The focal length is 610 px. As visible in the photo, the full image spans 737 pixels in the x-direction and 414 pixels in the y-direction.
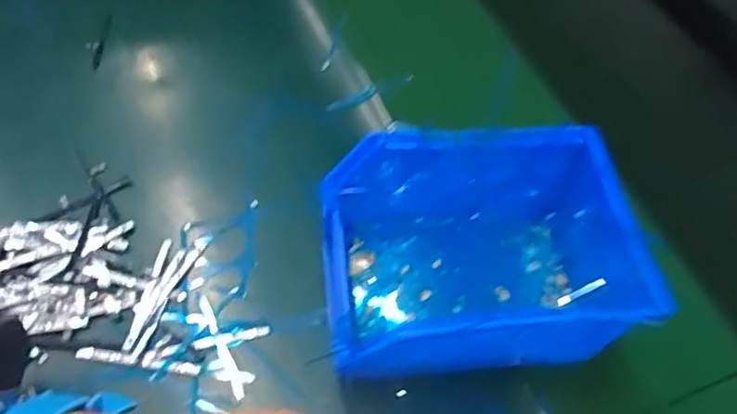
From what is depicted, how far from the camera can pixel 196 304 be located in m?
0.318

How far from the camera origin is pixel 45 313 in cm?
30.1

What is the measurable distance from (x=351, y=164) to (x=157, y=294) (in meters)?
0.122

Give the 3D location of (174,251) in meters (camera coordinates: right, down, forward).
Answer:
(-0.106, 0.024, 0.330)

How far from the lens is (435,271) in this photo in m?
0.312

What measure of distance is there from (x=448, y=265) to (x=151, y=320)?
15.4 centimetres

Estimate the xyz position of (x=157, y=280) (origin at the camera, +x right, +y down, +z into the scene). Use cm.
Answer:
(-11.1, 3.9, 32.0)

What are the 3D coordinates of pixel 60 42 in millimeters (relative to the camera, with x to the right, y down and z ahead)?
(-234, -125, 462)

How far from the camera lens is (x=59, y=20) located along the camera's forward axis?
18.37 inches

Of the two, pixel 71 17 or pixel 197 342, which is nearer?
pixel 197 342

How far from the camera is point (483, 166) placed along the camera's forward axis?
1.029 ft

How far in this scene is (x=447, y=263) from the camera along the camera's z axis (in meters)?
0.316

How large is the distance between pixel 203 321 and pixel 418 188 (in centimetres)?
13.0

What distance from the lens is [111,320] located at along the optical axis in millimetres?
307

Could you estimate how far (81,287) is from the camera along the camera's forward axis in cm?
31.0

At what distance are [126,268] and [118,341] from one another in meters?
0.040

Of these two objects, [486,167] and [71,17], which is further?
[71,17]

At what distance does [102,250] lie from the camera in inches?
12.84

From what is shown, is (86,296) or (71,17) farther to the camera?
(71,17)

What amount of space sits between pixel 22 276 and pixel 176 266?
0.077 meters

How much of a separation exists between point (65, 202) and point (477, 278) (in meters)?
0.234
